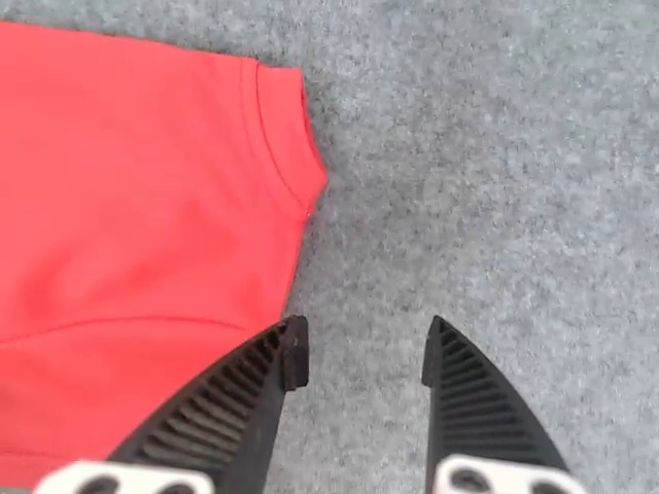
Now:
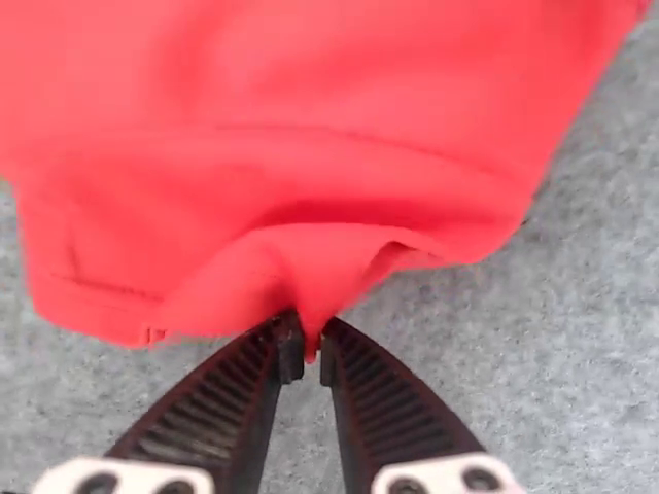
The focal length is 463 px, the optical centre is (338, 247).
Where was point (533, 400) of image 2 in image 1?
[338, 465]
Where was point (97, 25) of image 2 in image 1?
out of view
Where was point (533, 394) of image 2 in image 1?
[337, 461]
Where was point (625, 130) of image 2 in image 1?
[347, 275]
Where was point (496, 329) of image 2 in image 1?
[298, 419]
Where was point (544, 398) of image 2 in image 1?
[345, 462]
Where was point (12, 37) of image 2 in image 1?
out of view
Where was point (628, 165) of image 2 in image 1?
[355, 295]
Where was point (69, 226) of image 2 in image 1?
out of view
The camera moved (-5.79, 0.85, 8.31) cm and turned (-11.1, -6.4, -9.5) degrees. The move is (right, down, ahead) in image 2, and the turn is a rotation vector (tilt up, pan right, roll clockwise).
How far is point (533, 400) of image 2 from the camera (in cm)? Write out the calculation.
Match in image 1: (338, 465)
Lens distortion: small
Without the rotation = (338, 465) rotated by (11.1, 6.4, 9.5) degrees = (361, 365)
Parallax in x = 361 - 533 = -172 px
Pixels from centre = 361 - 338 = 23 px
Depth = (focal length * move right - pixels from centre * move ahead) / parallax = (463 * (-5.79) - 23 * 8.31) / (-172) = (-2680.77 - 191.13) / (-172) = -2871.9 / (-172) = 16.7 cm
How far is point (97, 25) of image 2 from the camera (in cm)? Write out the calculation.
Match in image 1: out of view, so can't triangulate
Depth ≈ 11.6 cm
